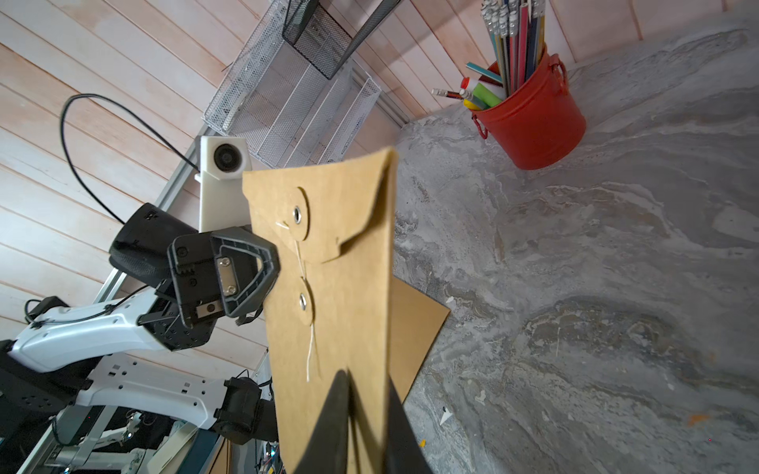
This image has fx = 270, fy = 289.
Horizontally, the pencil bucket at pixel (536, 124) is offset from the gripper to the right.
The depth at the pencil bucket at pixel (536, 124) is 31.8 centimetres.
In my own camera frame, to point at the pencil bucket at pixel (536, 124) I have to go up.
